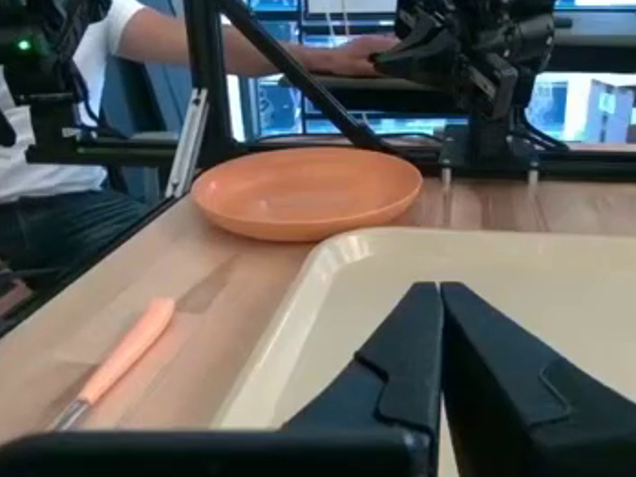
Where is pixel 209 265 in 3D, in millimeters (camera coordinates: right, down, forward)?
(-96, 24, 553)

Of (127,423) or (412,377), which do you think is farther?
(127,423)

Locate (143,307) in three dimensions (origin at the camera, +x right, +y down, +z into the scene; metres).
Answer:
(-0.135, 0.054, 0.488)

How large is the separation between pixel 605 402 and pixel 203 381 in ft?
1.18

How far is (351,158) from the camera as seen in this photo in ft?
2.42

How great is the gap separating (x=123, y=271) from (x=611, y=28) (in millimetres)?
921

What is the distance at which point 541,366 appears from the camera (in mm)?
70

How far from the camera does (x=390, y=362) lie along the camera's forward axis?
73mm

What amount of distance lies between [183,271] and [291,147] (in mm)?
340

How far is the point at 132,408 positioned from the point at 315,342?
0.405 ft

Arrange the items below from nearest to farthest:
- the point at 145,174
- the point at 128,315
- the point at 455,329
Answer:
the point at 455,329 → the point at 128,315 → the point at 145,174

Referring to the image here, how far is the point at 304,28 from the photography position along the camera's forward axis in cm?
337.8

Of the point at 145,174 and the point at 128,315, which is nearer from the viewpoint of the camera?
the point at 128,315

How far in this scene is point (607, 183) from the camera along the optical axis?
693 mm

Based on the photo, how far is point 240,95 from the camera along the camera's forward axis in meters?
0.84

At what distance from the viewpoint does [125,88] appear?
277.7 centimetres

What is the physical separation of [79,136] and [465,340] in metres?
0.88

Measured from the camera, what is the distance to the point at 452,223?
0.60 metres

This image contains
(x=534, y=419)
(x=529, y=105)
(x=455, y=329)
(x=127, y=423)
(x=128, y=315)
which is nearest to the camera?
(x=534, y=419)

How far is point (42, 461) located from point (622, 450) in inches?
1.47

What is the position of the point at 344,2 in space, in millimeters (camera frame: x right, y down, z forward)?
(150, -1309, 3226)

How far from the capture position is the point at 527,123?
741 millimetres

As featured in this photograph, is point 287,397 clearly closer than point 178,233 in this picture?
Yes
